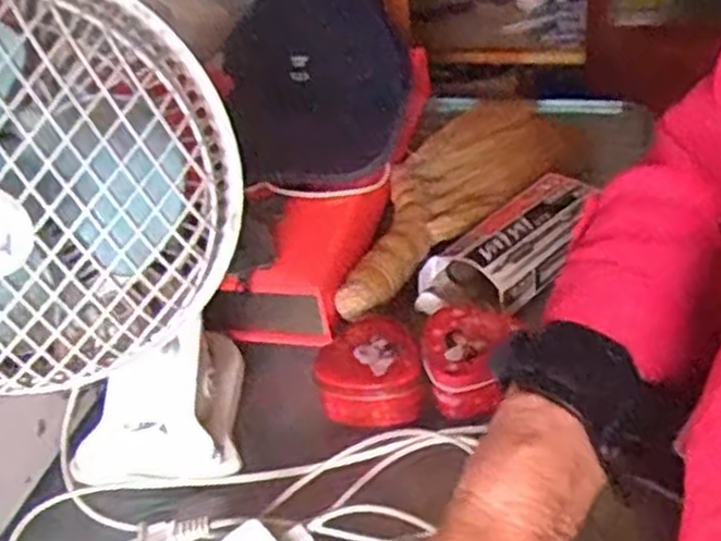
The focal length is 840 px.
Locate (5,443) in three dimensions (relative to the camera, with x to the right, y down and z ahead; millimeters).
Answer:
(-223, 109, 534)

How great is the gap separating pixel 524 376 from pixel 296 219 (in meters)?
0.367

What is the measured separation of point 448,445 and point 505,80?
1091 millimetres

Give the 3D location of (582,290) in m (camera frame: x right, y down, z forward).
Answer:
(0.090, 0.008, 0.335)

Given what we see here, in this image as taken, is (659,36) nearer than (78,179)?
No

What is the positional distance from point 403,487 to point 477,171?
34.3cm

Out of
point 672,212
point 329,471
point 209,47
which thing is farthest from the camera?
point 209,47

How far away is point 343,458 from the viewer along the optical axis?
20.44 inches

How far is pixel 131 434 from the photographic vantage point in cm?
52.6

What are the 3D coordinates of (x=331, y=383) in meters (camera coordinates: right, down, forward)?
(-0.018, 0.072, 0.534)

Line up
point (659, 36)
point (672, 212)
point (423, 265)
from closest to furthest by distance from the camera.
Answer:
1. point (672, 212)
2. point (423, 265)
3. point (659, 36)

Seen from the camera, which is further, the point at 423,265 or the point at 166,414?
the point at 423,265

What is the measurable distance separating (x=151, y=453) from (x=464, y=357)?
0.206 metres

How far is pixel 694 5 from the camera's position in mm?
1325

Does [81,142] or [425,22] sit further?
[425,22]

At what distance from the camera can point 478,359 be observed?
531mm

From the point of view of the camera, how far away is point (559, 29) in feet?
4.507

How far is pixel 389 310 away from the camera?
24.97 inches

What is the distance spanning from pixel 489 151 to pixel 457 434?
34.3 cm

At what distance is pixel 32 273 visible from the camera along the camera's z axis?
1.193ft

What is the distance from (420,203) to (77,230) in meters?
0.393

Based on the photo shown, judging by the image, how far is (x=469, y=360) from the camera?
53.5 cm

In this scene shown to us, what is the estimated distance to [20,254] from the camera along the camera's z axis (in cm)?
35.7
